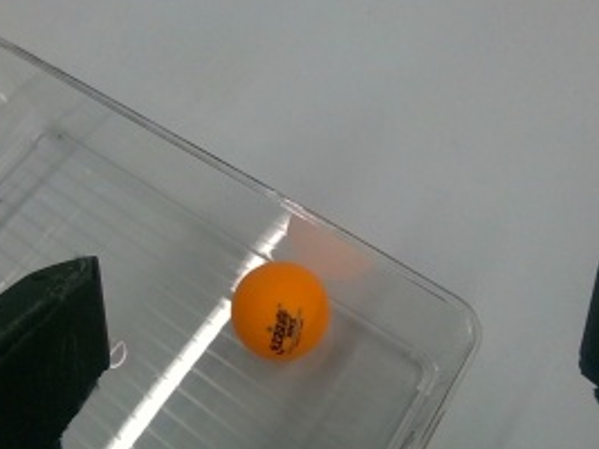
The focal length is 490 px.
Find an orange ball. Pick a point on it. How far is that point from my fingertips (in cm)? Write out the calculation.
Where the fingertips would meet: at (342, 275), depth ≈ 11.4 cm
Orange ball: at (279, 301), depth ≈ 18.5 cm
Forward = object depth - fingertip depth = 18.5 - 11.4 = 7.1 cm
Right of the fingertips ≈ -1.8 cm
Down from the fingertips ≈ 1.5 cm
Total distance = √(forward² + right² + down²) = √(7.1² + (-1.8)² + 1.5²) = 7.5 cm
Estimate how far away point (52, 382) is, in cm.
7.0
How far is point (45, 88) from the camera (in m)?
0.306
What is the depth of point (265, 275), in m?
0.191
